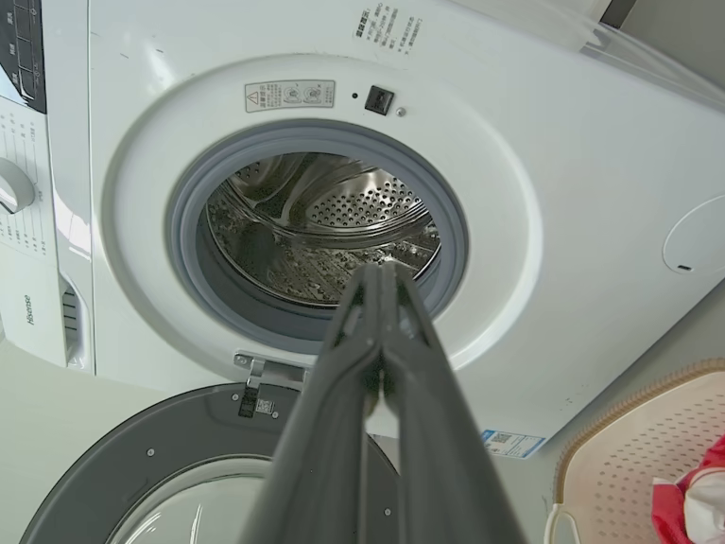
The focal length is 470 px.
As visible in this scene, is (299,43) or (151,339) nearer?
(299,43)

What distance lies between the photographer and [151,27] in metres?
0.37

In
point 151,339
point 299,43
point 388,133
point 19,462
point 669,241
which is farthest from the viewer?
point 19,462

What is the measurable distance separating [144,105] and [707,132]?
0.52 m

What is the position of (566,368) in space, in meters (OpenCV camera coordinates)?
(0.285, 0.135, 0.649)

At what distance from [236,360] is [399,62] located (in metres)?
0.47

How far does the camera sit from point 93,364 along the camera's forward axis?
652mm

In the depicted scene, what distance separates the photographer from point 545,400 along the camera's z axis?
700 millimetres

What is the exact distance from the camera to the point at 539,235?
19.49 inches

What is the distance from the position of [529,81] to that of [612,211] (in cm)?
17.5

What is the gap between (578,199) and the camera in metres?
0.46

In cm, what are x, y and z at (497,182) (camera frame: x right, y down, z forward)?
(13.8, -9.2, 47.1)

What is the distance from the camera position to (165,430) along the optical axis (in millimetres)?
586

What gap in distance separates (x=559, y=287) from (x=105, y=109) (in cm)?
50.7

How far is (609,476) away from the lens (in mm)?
557

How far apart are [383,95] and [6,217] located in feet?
1.42

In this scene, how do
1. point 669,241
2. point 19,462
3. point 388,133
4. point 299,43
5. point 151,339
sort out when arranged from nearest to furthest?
point 299,43, point 388,133, point 669,241, point 151,339, point 19,462

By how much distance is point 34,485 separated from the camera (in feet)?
3.47

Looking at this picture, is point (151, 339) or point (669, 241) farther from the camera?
point (151, 339)

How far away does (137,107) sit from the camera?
41.2cm

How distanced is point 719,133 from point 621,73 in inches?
4.95

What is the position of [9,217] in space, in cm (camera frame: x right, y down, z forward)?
(-38.7, -6.0, 51.1)
